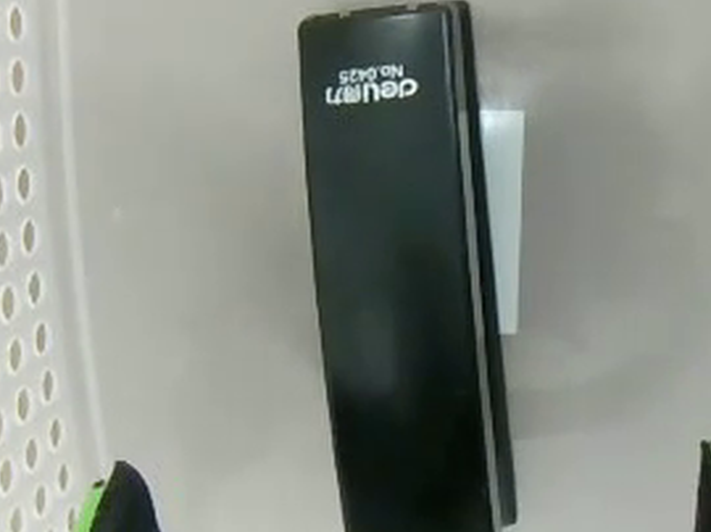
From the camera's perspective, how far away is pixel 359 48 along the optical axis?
162 mm

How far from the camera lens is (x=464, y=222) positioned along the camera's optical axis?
0.535 ft

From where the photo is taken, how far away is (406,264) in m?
0.166

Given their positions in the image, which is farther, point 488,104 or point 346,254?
point 488,104

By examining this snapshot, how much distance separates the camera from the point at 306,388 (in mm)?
221

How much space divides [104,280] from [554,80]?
11.3cm

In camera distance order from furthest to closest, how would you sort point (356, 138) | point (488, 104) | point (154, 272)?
point (154, 272) → point (488, 104) → point (356, 138)

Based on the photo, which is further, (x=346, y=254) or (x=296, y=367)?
(x=296, y=367)

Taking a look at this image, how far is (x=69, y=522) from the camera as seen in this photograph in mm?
224

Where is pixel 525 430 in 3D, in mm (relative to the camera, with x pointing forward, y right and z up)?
(215, 38, -38)

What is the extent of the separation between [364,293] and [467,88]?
41 mm

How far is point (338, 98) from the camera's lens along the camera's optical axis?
16.4 cm

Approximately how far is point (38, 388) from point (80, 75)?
2.80 inches

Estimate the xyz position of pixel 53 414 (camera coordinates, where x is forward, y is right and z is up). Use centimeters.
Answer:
(21.8, -7.2, -3.5)

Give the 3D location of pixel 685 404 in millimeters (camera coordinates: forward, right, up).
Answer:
(207, 74, -32)

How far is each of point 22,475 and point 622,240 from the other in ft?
0.469

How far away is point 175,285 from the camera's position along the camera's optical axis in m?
0.220

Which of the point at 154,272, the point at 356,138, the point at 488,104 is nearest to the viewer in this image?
the point at 356,138

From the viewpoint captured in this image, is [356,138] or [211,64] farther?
[211,64]

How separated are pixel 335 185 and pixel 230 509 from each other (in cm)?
10.3

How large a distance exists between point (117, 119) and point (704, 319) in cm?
13.9

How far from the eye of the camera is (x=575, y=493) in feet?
0.711

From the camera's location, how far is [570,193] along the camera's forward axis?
0.200 m
